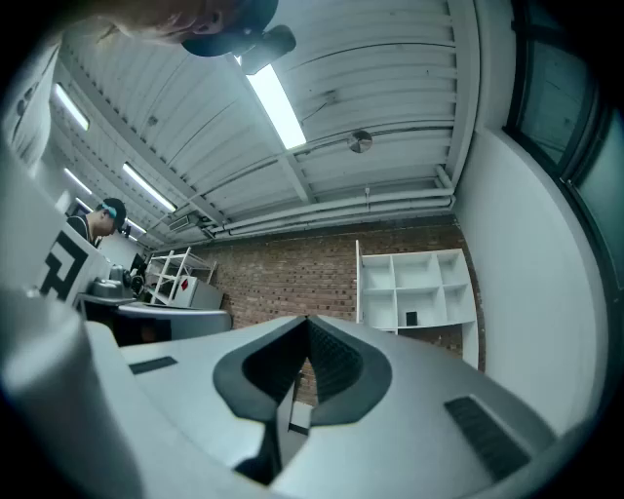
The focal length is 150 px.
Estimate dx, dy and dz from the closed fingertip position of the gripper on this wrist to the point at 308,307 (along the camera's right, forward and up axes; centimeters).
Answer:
(-2.7, 149.8, -65.6)

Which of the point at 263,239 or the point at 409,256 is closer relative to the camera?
the point at 409,256

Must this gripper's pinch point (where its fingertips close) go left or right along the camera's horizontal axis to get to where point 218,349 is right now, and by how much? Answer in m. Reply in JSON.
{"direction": "left", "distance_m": 0.033}

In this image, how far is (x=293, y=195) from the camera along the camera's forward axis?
2102 millimetres

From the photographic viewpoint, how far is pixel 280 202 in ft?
7.447

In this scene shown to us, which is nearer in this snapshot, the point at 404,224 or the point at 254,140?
the point at 254,140

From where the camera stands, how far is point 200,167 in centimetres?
171.8

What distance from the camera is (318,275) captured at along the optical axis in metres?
1.765

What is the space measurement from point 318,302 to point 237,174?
2004mm

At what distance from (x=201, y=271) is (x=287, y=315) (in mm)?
2323

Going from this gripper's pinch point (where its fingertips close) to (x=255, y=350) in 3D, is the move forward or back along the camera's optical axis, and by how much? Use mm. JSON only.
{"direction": "back", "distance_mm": 51}

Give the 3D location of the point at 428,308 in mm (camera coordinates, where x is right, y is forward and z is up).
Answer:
(1087, 1093, -585)

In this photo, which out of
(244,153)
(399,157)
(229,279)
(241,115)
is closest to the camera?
(241,115)

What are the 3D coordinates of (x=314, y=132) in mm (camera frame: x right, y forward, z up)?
(29, 1299, 1176)

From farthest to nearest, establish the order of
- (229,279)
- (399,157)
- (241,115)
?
(229,279) → (399,157) → (241,115)

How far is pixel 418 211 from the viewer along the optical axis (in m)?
1.513

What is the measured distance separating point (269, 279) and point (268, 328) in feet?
6.687

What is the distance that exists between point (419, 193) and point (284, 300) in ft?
6.458

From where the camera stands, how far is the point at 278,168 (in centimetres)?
173.3

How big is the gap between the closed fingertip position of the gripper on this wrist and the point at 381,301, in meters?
1.452

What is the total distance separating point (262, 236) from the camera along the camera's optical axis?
250.0 centimetres

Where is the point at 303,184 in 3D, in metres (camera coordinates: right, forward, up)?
(-0.098, 1.745, 0.758)

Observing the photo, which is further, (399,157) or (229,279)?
(229,279)

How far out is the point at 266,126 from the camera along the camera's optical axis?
3.668 ft

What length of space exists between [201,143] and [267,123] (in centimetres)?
107.3

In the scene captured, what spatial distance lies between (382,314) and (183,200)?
369.5 cm

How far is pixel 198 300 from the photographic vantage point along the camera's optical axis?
1658 mm
